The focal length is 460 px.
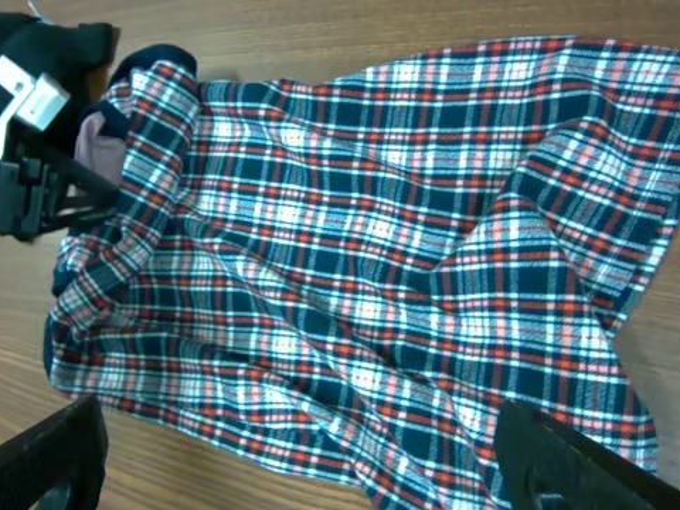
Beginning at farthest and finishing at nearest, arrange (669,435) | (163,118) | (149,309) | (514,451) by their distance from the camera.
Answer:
(149,309) > (163,118) > (669,435) > (514,451)

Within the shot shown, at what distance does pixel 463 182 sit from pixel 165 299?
0.297 meters

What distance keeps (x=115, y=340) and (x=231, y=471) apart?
0.170 metres

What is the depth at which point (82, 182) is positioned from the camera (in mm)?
375

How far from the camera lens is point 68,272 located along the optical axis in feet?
1.381

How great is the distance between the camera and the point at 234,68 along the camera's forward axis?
468mm

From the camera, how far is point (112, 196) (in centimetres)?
39.7

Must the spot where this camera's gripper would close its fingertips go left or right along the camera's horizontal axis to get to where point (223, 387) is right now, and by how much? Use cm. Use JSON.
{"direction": "left", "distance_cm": 9.7}

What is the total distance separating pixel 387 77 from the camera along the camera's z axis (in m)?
0.396

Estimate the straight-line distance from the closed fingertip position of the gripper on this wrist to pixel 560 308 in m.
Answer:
0.275

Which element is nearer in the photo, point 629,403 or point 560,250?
point 629,403

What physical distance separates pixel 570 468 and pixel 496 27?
40.1 cm

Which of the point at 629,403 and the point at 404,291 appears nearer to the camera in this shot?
the point at 629,403

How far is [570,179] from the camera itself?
1.134 feet

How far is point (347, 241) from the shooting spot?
1.306ft

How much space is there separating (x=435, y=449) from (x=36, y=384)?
0.440 m

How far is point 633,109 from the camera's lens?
1.129ft

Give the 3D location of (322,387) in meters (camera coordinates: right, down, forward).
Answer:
(-0.015, 0.112, 0.388)

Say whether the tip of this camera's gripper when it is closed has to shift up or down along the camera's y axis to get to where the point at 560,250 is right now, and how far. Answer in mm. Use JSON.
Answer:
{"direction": "up", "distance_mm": 38}

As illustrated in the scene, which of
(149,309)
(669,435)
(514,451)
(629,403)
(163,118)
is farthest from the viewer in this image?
(149,309)

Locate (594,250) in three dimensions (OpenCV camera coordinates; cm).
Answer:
(18.3, -0.4, 34.2)

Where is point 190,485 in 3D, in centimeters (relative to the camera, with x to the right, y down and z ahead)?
(-14.1, 21.7, 42.3)

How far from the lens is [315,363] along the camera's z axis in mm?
391

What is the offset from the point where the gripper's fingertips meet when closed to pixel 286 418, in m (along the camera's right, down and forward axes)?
(-0.039, 0.103, 0.290)

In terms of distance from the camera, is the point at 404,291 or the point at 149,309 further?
the point at 149,309

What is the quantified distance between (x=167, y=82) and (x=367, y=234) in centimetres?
22.9

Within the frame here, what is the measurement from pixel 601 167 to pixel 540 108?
0.065 metres
